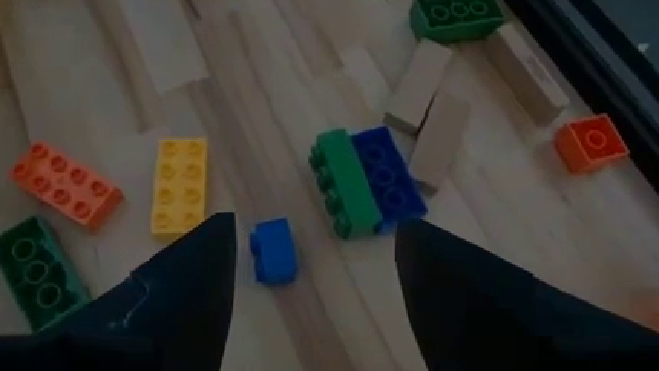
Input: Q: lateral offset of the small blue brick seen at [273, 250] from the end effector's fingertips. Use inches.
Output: left 0.4
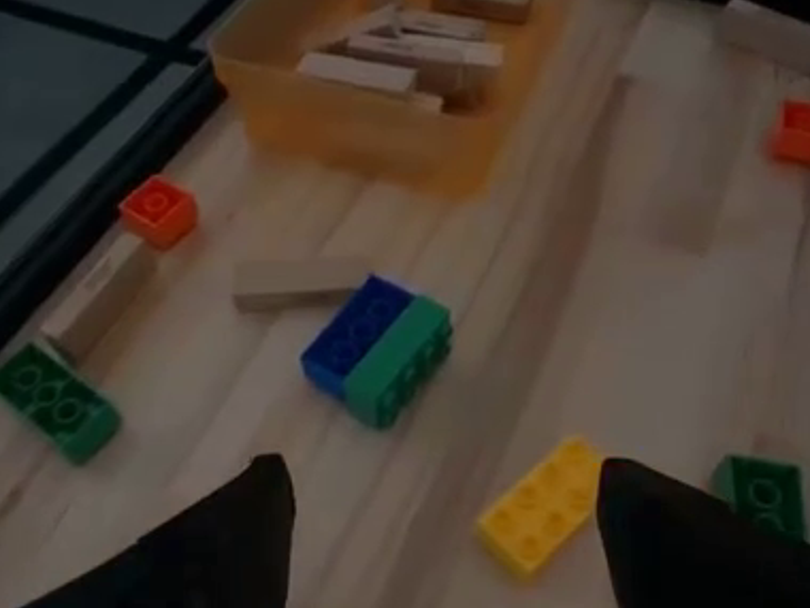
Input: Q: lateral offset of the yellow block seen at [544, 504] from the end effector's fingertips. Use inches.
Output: right 2.2
